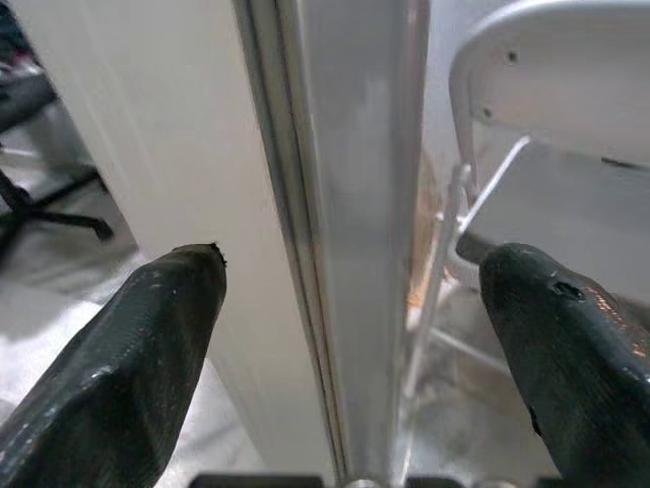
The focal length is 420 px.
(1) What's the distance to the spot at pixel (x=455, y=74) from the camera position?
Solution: 43.6 centimetres
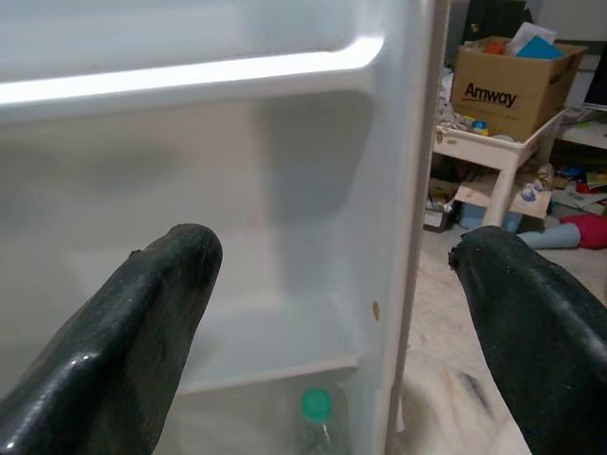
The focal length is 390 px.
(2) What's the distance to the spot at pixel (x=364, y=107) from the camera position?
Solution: 19.1 centimetres
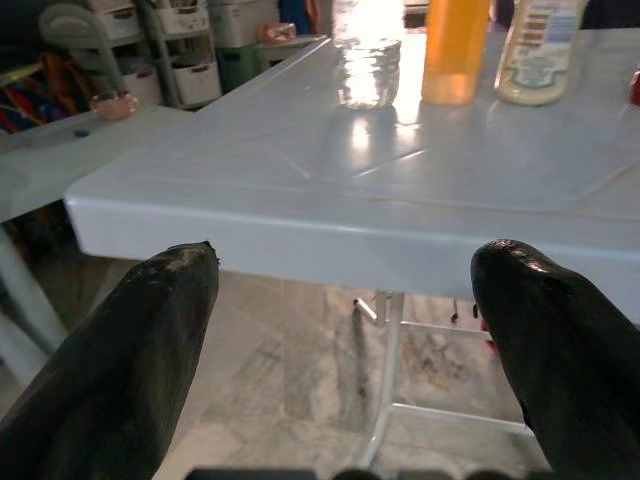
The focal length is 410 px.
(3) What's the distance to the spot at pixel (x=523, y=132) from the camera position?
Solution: 32.0 centimetres
